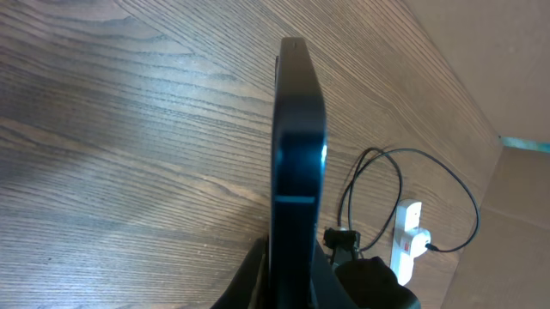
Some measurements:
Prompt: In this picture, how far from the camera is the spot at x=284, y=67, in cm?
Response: 7.4 centimeters

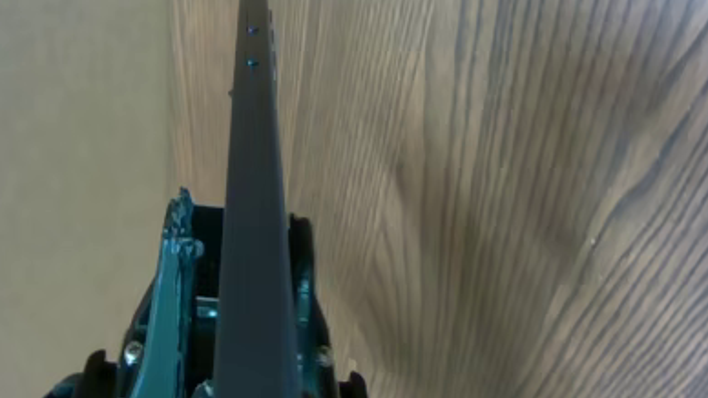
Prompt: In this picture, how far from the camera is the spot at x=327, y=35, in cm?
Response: 39.3 centimeters

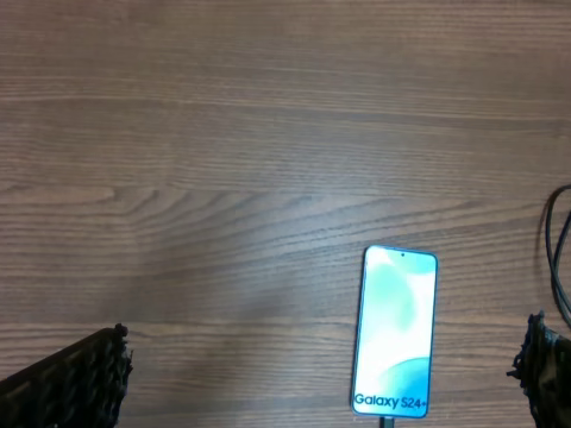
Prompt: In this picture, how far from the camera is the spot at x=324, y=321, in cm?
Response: 37.1 centimeters

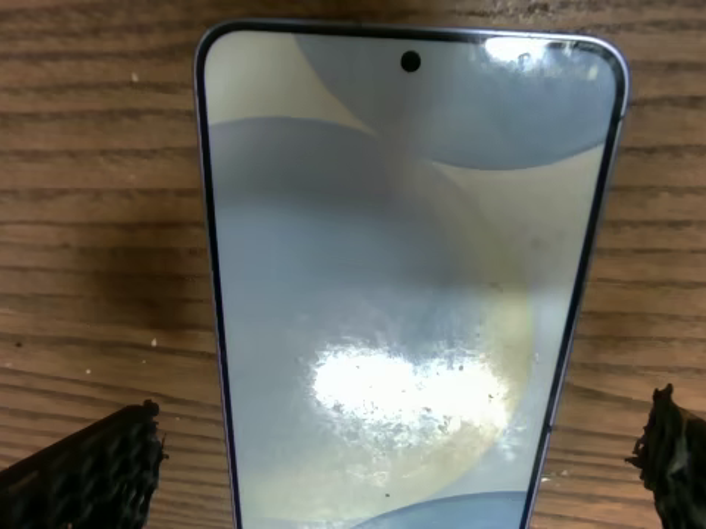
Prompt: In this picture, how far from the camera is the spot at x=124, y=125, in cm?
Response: 9.8 centimeters

